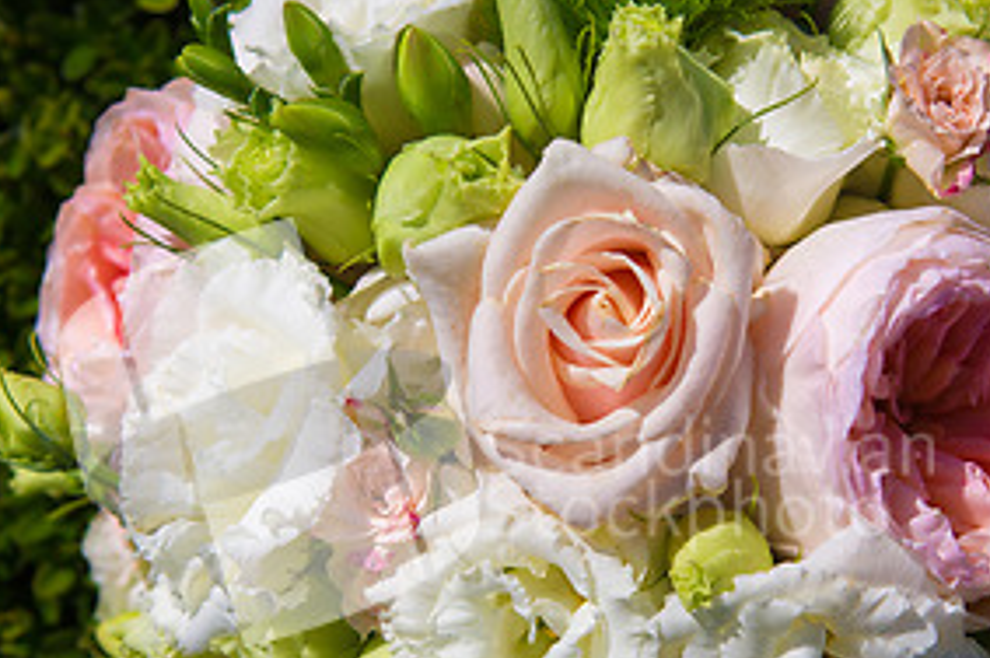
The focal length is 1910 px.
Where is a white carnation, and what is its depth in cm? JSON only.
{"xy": [232, 435], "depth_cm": 35.5}
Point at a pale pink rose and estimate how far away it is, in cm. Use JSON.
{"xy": [928, 400], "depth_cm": 36.5}
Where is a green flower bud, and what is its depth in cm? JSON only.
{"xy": [533, 47], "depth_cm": 36.7}
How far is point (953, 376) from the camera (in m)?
0.362
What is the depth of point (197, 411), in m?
0.357
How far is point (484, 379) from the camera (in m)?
0.335
